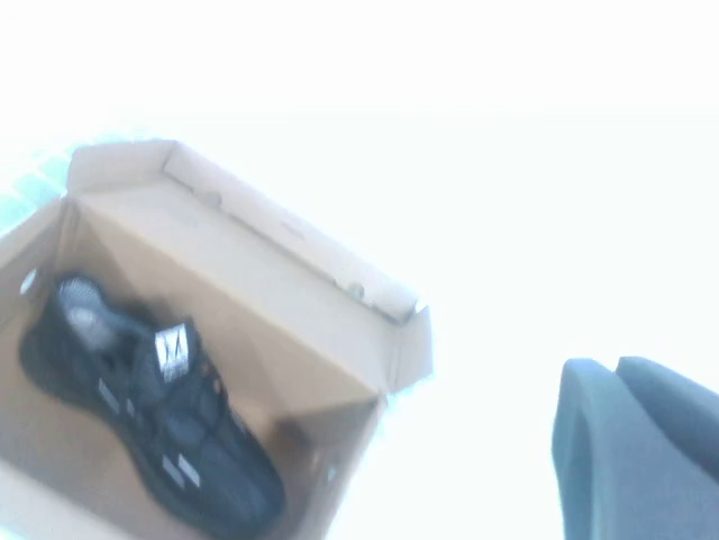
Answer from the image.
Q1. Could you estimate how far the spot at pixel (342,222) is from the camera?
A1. Estimated at 75.5 centimeters.

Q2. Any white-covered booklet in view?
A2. nope

